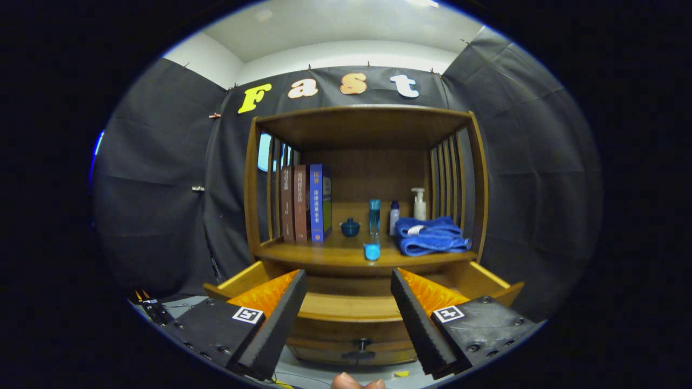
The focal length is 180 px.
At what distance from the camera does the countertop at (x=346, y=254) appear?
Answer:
0.410m
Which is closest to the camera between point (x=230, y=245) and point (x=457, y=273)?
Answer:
point (x=457, y=273)
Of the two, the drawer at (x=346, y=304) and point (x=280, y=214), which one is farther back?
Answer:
point (x=280, y=214)
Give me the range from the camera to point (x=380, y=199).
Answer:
0.676m
